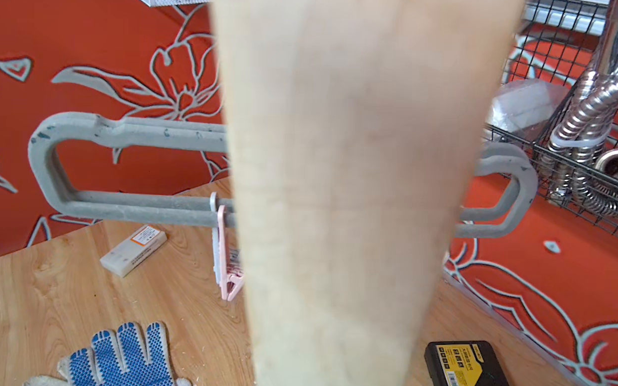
Operator: Am I right that the spot at pixel (520, 263) is closer to the camera than the spot at pixel (38, 213), or not? Return a boolean.
Robot: true
Operator: Estimate the true distance between the spot at pixel (7, 257) and the spot at pixel (520, 263). Tell me briefly.
Robot: ~83.1 cm
Operator: distance the spot at pixel (235, 379) and the spot at pixel (493, 252)
Tell me briefly.
Robot: Just about 41.6 cm.
Operator: How far does the spot at pixel (235, 379) lie from the point of view of this shot? Tell me briefly.
Robot: About 42.7 cm.
Operator: Measure the straight-line distance from the spot at pixel (588, 186) to the spot at pixel (59, 236). Tell me briefly.
Robot: Around 77.1 cm.
Operator: Which of the spot at pixel (7, 257) and the spot at pixel (588, 186) is the camera farther from? Tell me briefly.
Robot: I think the spot at pixel (7, 257).
